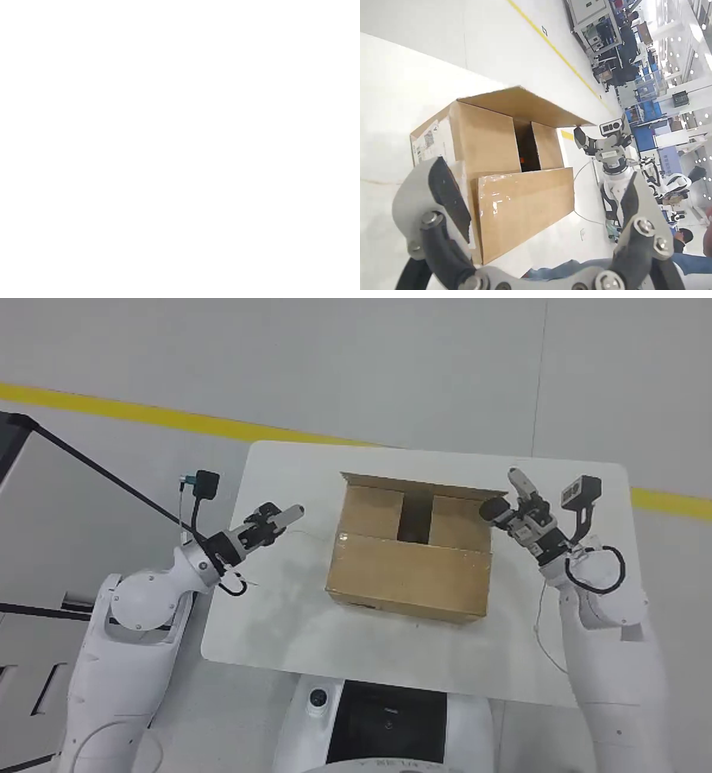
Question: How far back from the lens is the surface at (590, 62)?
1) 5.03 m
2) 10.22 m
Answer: 1)

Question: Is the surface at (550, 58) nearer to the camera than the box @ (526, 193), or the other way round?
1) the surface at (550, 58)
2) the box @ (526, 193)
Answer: 2)

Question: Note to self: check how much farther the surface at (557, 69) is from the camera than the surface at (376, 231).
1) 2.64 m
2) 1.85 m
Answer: 1)

